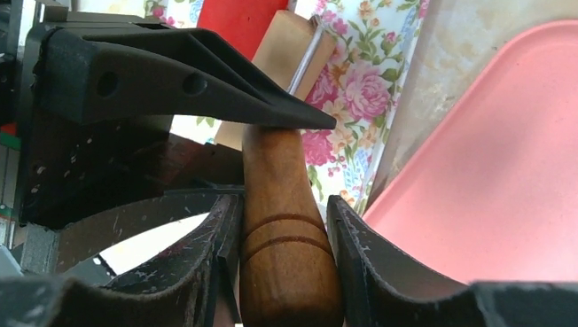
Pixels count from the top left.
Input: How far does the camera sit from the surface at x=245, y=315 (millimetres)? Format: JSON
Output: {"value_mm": 95}
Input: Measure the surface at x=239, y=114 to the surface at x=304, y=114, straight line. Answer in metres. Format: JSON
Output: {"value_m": 0.035}
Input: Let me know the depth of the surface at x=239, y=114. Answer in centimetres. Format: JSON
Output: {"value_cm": 14.9}
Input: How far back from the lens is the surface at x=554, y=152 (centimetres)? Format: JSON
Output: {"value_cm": 18.8}
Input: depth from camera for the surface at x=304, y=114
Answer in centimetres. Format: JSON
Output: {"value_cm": 17.2}
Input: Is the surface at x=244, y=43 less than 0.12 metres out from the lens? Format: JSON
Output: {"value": false}
